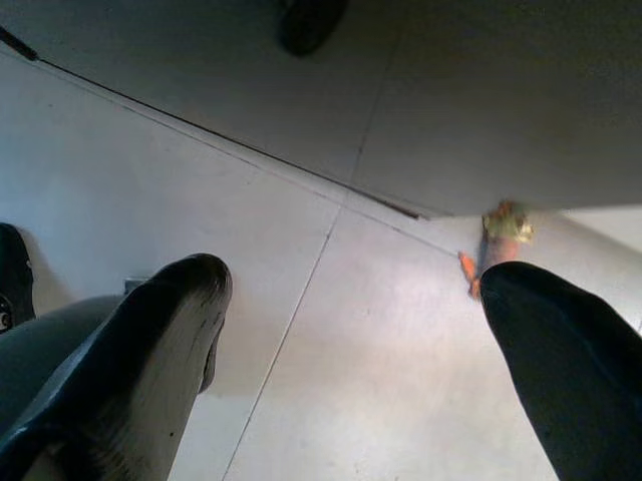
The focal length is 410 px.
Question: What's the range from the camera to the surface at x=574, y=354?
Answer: Roughly 6.9 cm

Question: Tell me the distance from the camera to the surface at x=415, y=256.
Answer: Roughly 62.9 cm

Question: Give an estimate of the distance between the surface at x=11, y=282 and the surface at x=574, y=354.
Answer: Roughly 70.1 cm

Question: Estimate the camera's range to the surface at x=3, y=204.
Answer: Roughly 61.0 cm

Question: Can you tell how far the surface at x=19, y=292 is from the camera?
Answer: Roughly 58.6 cm

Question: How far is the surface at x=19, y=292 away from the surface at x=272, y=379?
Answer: Roughly 39.1 cm

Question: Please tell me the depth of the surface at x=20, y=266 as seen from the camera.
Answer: Roughly 59.5 cm

